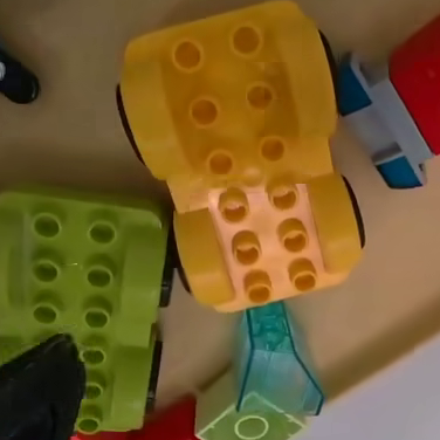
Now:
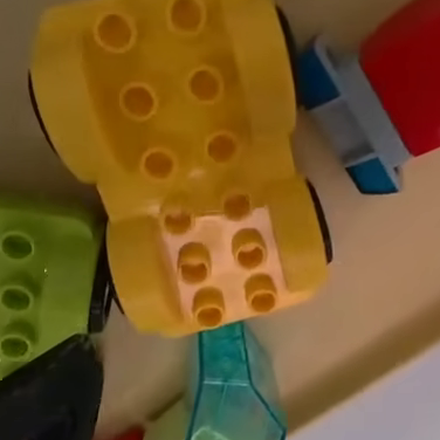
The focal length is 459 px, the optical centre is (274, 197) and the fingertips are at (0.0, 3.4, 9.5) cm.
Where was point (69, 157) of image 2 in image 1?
[148, 158]
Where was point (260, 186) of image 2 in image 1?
[303, 182]
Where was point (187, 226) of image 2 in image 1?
[242, 216]
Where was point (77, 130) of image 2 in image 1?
[158, 136]
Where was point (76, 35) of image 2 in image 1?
[157, 59]
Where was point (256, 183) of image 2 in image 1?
[300, 179]
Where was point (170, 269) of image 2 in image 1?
[227, 252]
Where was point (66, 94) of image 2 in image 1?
[150, 107]
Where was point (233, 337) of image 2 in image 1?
[277, 314]
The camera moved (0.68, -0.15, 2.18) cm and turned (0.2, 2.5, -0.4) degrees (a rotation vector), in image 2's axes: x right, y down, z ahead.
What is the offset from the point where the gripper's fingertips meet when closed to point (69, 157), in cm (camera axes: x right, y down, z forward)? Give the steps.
Match in image 1: (148, 158)
Lens distortion: small
Without the rotation = (148, 158) rotated by (-0.2, -2.5, 0.4) degrees = (127, 158)
Shift in x = 127 - 69 = 58 px
Pixels from centre = 127 - 274 = -147 px
Depth = (focal length * move right - pixels from centre * move ahead) / shift = (459 * 0.68 - (-147) * 2.18) / 58 = (312.12 - (-320.46)) / 58 = 632.58 / 58 = 10.9 cm
Right of the camera = (x - centre x) * depth / focal length = (69 - 274) * 10.9 / 459 = -4.9 cm
Down from the camera = (y - centre y) * depth / focal length = (157 - 197) * 10.9 / 459 = -0.9 cm
From the fingertips = (right, down, depth) - fingertips = (-4.9, -0.9, 10.9) - (0.0, 3.4, 9.5) = (-4.9, -4.3, 1.4) cm
If I closed now, would that point be between the fingertips? no
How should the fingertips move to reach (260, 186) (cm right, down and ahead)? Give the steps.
Match in image 1: (303, 182)
Lens distortion: small
Without the rotation = (303, 182) rotated by (-0.2, -2.5, 0.4) degrees = (283, 184)
Shift in x = 283 - 260 = 23 px
Pixels from centre = 283 - 274 = 9 px
Depth = (focal length * move right - pixels from centre * move ahead) / shift = (459 * 0.68 - 9 * 2.18) / 23 = (312.12 - 19.62) / 23 = 292.5 / 23 = 12.7 cm
Right of the camera = (x - centre x) * depth / focal length = (260 - 274) * 12.7 / 459 = -0.4 cm
Down from the camera = (y - centre y) * depth / focal length = (186 - 197) * 12.7 / 459 = -0.3 cm
From the fingertips = (right, down, depth) - fingertips = (-0.4, -0.3, 12.7) - (0.0, 3.4, 9.5) = (-0.4, -3.7, 3.2) cm
If I closed now, would that point be between the fingertips? no
